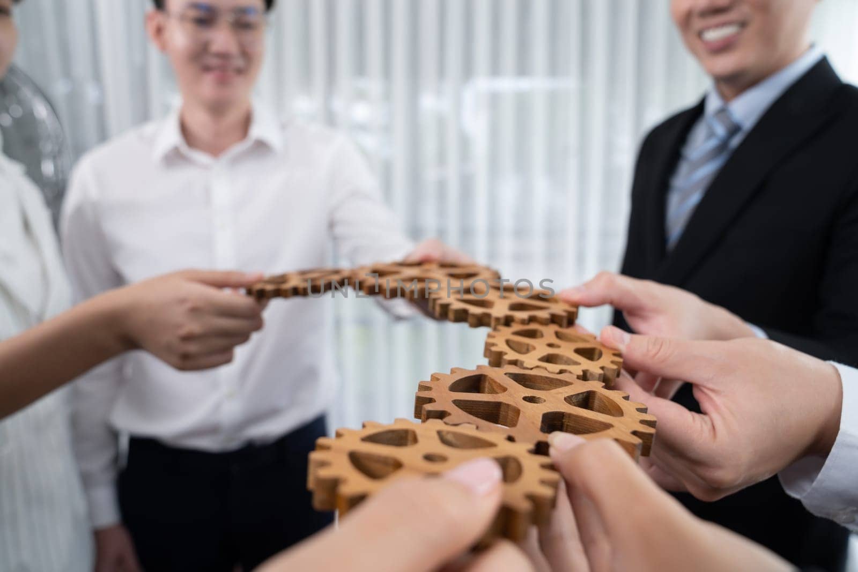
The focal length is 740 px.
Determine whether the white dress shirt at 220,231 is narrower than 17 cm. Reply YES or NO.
NO
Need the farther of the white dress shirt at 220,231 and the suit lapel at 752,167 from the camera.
white dress shirt
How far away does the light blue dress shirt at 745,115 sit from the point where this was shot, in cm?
87.3
